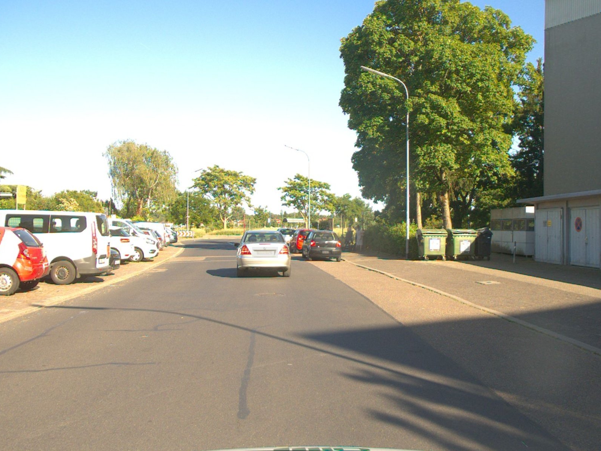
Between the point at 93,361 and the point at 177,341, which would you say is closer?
the point at 93,361

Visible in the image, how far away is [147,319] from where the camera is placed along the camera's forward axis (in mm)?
10054

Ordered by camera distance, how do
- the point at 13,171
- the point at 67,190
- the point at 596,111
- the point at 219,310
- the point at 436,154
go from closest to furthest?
the point at 219,310 < the point at 436,154 < the point at 596,111 < the point at 13,171 < the point at 67,190

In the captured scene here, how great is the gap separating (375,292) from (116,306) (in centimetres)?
606

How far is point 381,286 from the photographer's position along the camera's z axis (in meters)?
16.2

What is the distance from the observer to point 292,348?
769cm

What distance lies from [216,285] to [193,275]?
3.86 meters

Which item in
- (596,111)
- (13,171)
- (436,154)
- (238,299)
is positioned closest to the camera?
(238,299)

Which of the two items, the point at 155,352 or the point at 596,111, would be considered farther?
the point at 596,111

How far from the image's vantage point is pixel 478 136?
30.2 meters

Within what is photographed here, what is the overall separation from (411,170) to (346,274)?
13614 millimetres

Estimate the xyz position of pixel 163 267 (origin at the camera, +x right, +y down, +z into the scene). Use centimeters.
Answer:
(-571, 169, 2528)

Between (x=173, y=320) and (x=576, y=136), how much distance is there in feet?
115

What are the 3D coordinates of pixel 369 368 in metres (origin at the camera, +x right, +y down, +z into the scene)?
(0.76, 1.50, 6.72)

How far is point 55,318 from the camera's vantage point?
10.4 m

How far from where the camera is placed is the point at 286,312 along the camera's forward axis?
1102cm

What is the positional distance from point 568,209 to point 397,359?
21023 mm

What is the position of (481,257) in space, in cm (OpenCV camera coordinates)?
(863, 144, 2905)

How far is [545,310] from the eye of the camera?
11874 millimetres

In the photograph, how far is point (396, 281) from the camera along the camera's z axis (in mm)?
18472

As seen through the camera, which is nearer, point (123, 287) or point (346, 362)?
point (346, 362)

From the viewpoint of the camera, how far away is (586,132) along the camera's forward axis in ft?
124

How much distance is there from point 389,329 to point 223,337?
8.65 ft
